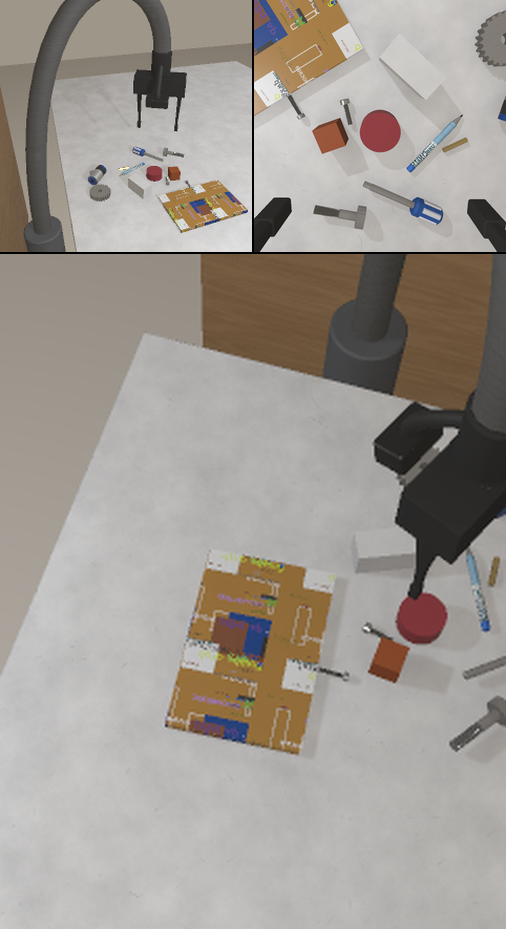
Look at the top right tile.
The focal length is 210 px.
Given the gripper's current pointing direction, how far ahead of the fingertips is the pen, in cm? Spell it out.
Sixteen centimetres.
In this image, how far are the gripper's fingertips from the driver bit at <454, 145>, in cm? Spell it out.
Nineteen centimetres.
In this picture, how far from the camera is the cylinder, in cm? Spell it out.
Twenty-five centimetres.
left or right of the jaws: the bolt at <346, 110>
Left.
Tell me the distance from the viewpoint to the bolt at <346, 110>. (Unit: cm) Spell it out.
Twenty-six centimetres.
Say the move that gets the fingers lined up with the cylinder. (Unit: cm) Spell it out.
Zero centimetres right, one centimetre up.
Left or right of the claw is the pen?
Right.
